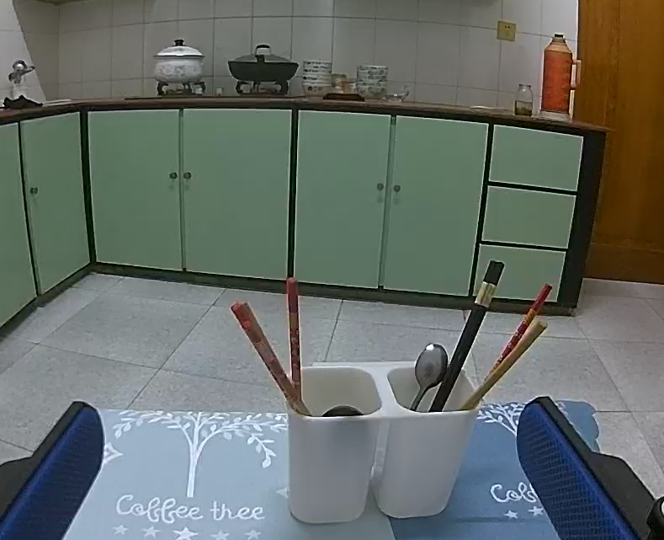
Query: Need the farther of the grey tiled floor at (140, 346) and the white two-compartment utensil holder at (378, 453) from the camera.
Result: grey tiled floor
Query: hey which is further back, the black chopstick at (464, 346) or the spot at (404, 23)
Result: spot at (404, 23)
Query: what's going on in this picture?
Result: a gripper is facing a white holder with chopsticks and spoons on a blue mat, with a kitchen with green cabinets behind it.
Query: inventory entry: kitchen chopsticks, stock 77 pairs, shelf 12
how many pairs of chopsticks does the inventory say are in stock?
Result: 77 pairs
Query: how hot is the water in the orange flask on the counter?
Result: can't tell from a photo how hot it is, or even if there's water inside.
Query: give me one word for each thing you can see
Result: holder, chopsticks, spoon, mat, cabinets, pots, bowls, thermos, jar, tiles
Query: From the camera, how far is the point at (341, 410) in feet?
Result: 1.2
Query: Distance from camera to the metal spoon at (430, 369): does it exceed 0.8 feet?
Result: yes
